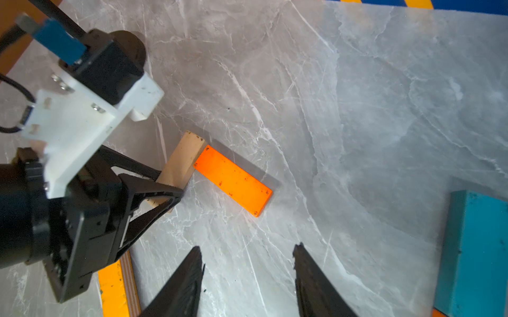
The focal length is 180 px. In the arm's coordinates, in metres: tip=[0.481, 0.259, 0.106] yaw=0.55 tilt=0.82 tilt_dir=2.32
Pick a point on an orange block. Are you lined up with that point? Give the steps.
Orange block: at (244, 188)
Going straight down, the gripper lands at: (267, 241)
Gap right in the image ≈ -0.022 m
Gap up in the image ≈ 0.046 m
Image right, in the arm's axes = (cos(yaw), sin(yaw)) = (cos(0.55), sin(0.55)) = (0.853, 0.523)
Image up, in the arm's axes = (-sin(yaw), cos(yaw)) = (-0.523, 0.853)
Move = gap right · image right + gap up · image up = -0.022 · (0.853, 0.523) + 0.046 · (-0.523, 0.853) = (-0.043, 0.028) m
Target = tip + move = (0.481, 0.259) + (-0.043, 0.028) = (0.438, 0.287) m
Length of the move = √((-0.043)² + 0.028²) = 0.051 m
Lined up (within 0.02 m)? 0.051 ≥ 0.02, so no
